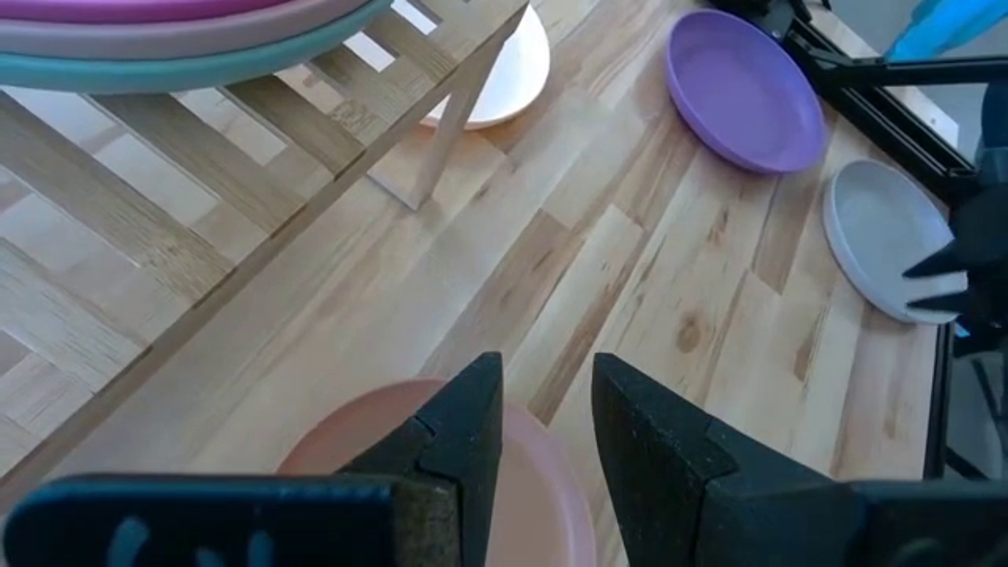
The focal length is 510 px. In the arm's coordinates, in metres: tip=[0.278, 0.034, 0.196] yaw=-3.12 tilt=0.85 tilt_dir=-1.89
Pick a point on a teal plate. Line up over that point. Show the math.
Teal plate: pixel (79, 76)
Where the gripper would land: (393, 469)
Gap right in the image ≈ -0.108 m
Gap up in the image ≈ 0.062 m
Image right, in the arm's axes = (cos(yaw), sin(yaw)) = (cos(-3.12), sin(-3.12)) = (-1.000, -0.022)
Image up, in the arm's axes = (-sin(yaw), cos(yaw)) = (0.022, -1.000)
Move = gap right * image right + gap up * image up = -0.108 * (-1.000, -0.022) + 0.062 * (0.022, -1.000) = (0.109, -0.060) m
Goal = tip + move = (0.278, 0.034) + (0.109, -0.060) = (0.387, -0.026) m
Length of the move = sqrt(0.109^2 + (-0.060)^2) = 0.124 m
Lined up already (within 0.02 m)? 0.124 >= 0.02, so no
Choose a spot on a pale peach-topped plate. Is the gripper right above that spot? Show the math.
Pale peach-topped plate: pixel (541, 529)
Where the gripper would land: (393, 469)
Gap right in the image ≈ 0.091 m
Gap up in the image ≈ -0.031 m
Image right, in the arm's axes = (cos(yaw), sin(yaw)) = (cos(-3.12), sin(-3.12)) = (-1.000, -0.022)
Image up, in the arm's axes = (-sin(yaw), cos(yaw)) = (0.022, -1.000)
Move = gap right * image right + gap up * image up = 0.091 * (-1.000, -0.022) + (-0.031) * (0.022, -1.000) = (-0.092, 0.029) m
Goal = tip + move = (0.278, 0.034) + (-0.092, 0.029) = (0.186, 0.063) m
Length of the move = sqrt((-0.092)^2 + 0.029^2) = 0.096 m
Lined up (within 0.02 m)? 0.096 >= 0.02, so no
